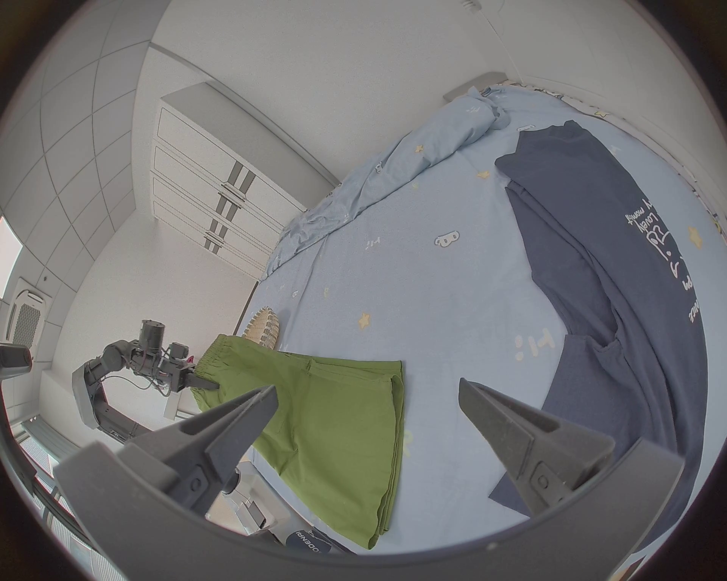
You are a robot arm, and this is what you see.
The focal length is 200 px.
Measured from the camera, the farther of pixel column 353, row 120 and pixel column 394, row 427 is pixel column 353, row 120.
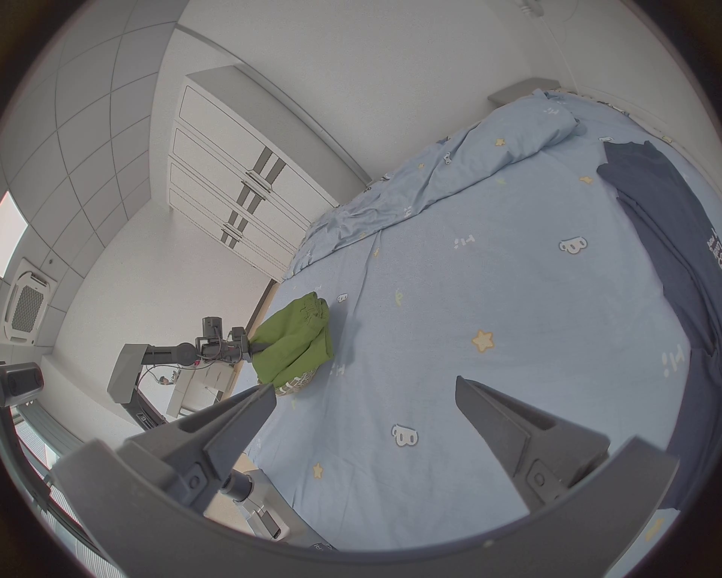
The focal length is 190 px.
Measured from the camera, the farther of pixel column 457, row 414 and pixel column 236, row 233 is pixel column 236, row 233.
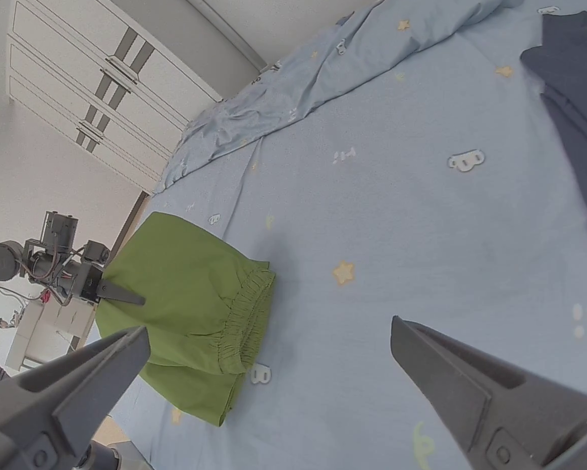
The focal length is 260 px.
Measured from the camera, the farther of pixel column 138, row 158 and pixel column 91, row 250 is pixel column 138, row 158.
